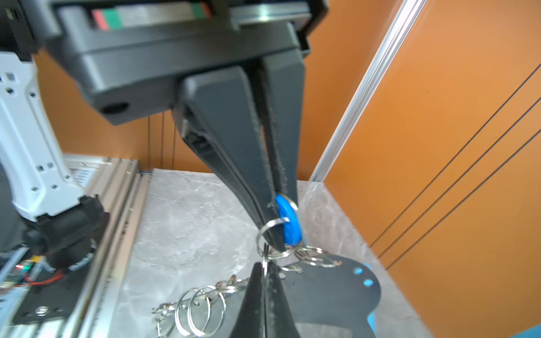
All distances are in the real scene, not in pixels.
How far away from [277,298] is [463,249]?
617 millimetres

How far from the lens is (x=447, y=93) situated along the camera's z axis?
501mm

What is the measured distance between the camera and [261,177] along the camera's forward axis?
0.251 feet

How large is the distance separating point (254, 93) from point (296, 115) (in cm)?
1.9

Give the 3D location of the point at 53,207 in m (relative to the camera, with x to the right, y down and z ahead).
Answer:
(-0.307, 0.060, 0.276)

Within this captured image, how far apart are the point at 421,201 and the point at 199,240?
612mm

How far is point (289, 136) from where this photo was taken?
7.9 centimetres

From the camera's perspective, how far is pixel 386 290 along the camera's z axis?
0.542 meters

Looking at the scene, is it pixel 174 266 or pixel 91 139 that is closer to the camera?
pixel 174 266

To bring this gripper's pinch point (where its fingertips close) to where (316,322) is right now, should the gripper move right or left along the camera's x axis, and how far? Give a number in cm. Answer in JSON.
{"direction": "right", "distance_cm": 2.8}

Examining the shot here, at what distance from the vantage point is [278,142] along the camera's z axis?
0.077 metres

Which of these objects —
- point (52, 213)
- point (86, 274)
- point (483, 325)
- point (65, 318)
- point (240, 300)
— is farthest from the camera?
point (483, 325)

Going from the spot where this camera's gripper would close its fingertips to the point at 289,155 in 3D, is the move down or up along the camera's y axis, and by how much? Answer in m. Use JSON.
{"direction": "up", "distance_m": 0.053}

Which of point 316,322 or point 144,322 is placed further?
point 144,322

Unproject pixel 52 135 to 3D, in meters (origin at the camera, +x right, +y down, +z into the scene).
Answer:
(-0.292, -0.036, 0.261)

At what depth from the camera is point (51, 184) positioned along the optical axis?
26.8 cm

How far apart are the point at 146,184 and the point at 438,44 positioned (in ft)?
3.038

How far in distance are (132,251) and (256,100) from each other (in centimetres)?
48.0

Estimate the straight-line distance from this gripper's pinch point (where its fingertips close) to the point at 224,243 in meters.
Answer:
0.435

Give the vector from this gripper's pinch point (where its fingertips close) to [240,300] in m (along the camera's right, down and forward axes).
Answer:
(-0.011, 0.014, 0.001)

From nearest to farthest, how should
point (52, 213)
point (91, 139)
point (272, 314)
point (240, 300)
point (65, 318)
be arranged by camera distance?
1. point (272, 314)
2. point (240, 300)
3. point (52, 213)
4. point (65, 318)
5. point (91, 139)

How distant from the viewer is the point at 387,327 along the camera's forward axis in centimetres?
45.8

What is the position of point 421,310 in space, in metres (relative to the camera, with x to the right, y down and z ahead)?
(0.422, 0.369, 0.507)

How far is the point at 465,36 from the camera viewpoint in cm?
47.8

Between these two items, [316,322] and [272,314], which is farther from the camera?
[316,322]

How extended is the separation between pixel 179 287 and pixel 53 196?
258 mm

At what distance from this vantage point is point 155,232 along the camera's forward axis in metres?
0.458
